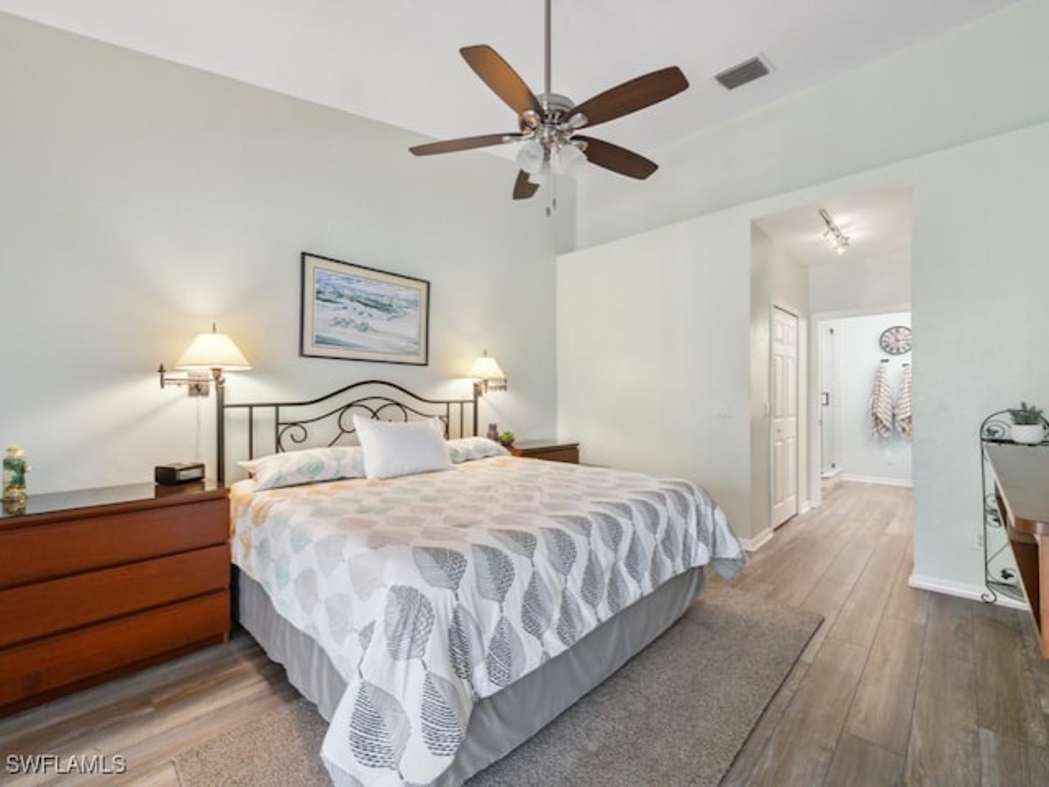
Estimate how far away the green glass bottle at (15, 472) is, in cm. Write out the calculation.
Opposite edges: (15, 446), (14, 504)
Actual size ~ 24.9 cm
Size in pixels = sqrt((15 - 14)**2 + (504 - 446)**2) = 58 px
Focal length ~ 470 px
Depth = focal length * actual size / size in pixels = 470 * 24.9 / 58 = 201.8 cm
